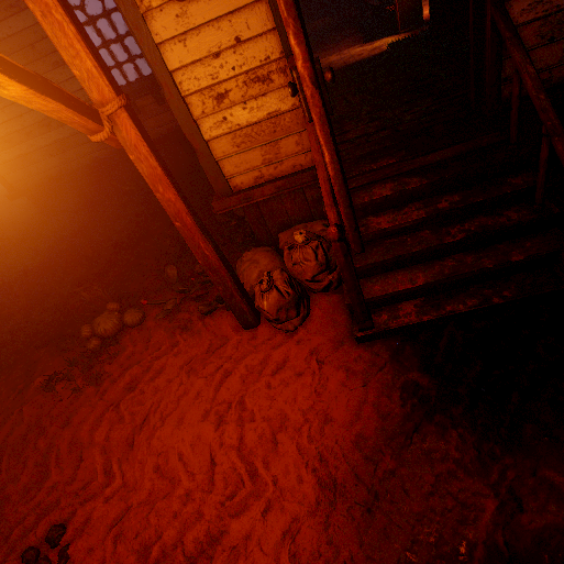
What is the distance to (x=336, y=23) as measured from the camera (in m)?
11.2

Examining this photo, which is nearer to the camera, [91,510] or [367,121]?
[91,510]

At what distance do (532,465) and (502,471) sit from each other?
0.56 ft

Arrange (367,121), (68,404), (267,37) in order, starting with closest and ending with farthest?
(267,37), (68,404), (367,121)

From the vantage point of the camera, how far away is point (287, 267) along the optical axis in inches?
144

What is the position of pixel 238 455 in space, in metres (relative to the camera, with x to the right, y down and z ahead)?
(-0.33, 1.35, 2.74)

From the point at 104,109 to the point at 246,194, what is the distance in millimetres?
1703

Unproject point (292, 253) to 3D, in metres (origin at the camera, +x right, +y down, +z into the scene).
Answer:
(0.12, -0.28, 3.50)

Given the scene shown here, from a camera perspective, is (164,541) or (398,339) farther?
(398,339)

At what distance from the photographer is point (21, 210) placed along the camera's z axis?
11.1 metres

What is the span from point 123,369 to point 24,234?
7.26 m

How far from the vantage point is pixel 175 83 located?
330cm

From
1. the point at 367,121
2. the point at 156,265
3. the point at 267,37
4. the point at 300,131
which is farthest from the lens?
the point at 156,265

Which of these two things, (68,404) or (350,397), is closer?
(350,397)

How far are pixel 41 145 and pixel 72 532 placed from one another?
7.74 m

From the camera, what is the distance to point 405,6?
6799 millimetres

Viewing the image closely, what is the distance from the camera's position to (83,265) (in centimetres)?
605

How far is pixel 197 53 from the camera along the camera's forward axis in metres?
3.14

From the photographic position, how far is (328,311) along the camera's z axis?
3.50 meters

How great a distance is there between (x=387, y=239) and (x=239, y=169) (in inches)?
68.9

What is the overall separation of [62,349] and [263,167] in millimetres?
3522

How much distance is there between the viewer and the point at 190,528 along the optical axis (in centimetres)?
248

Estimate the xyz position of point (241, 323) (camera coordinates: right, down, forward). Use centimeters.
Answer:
(-41, 44, 371)
